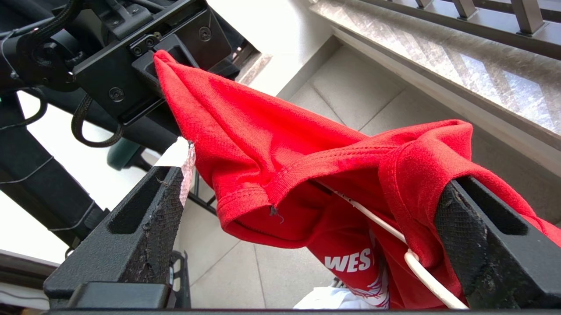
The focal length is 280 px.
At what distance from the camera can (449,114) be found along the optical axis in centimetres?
75.5

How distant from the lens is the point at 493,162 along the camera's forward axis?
0.612 meters

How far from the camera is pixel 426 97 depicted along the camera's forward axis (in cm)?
83.8

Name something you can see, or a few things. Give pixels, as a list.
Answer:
- garment (307, 149)
